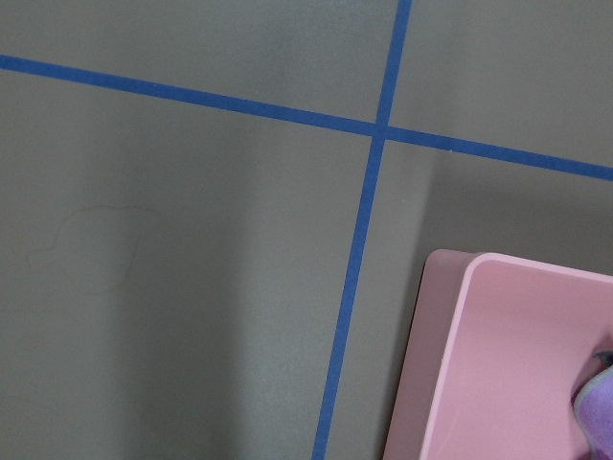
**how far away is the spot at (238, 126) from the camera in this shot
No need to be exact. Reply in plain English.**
The spot at (238, 126) is at a depth of 34 cm.

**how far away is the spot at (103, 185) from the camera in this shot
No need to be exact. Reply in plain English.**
The spot at (103, 185) is at a depth of 34 cm.

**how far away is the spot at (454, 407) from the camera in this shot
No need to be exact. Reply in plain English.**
The spot at (454, 407) is at a depth of 35 cm.

